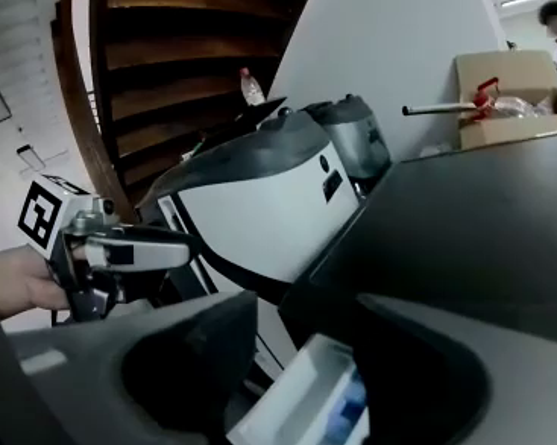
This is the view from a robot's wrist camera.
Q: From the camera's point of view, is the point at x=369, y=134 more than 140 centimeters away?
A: no
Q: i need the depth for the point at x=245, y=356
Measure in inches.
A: 3.8 inches
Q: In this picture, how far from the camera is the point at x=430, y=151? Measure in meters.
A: 1.058 meters
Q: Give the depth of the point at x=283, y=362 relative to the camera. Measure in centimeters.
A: 69.7 centimeters
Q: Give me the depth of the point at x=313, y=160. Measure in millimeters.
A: 572 millimeters
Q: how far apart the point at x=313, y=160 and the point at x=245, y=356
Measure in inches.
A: 21.0 inches
